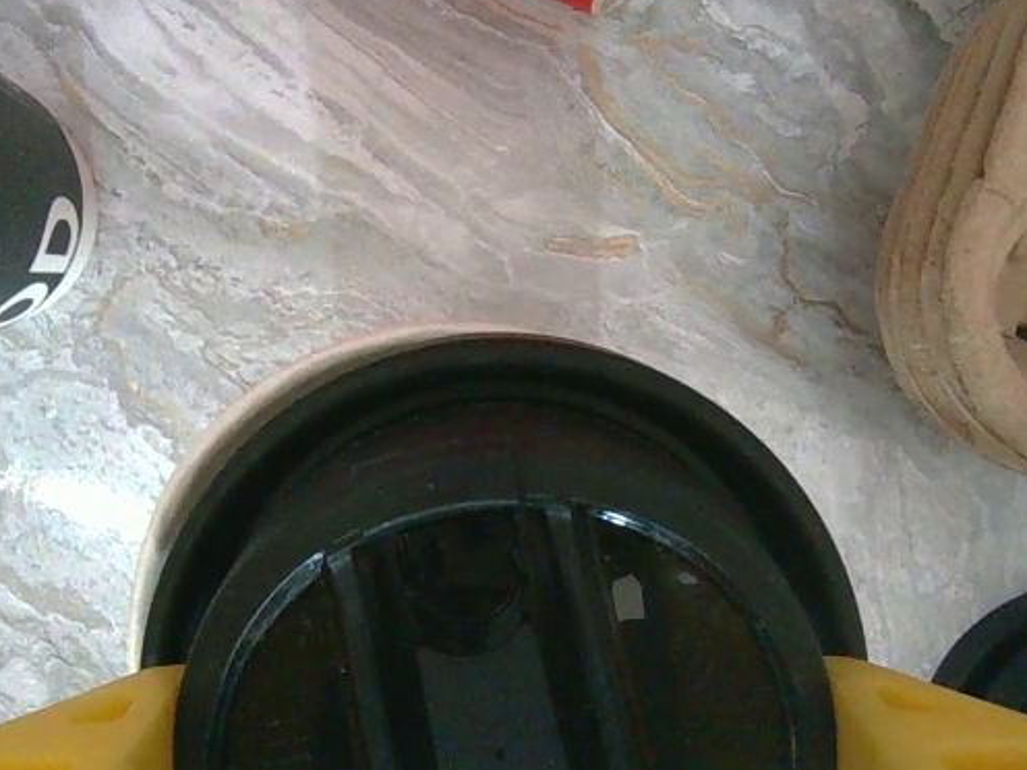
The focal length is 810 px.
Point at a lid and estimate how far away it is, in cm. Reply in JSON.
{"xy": [497, 667], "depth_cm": 8.1}
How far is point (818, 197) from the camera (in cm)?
20.8
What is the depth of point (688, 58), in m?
0.20
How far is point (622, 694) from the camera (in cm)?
8.0
